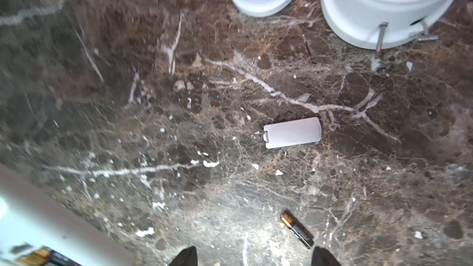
**Question:** which is deeper the loose battery at (297, 229) or the loaded battery at (51, 261)
**Answer:** loose battery

**Question:** Does a 0.05 m opening suffice to grasp the small white cover across its width?
**Answer:** Yes.

**Question:** real length of the small white cover, in meters? Roughly is fine.
**Answer:** 0.06

**Question:** Hey, which is nearer the camera, the dark table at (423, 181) or the remote control?
**Answer:** remote control

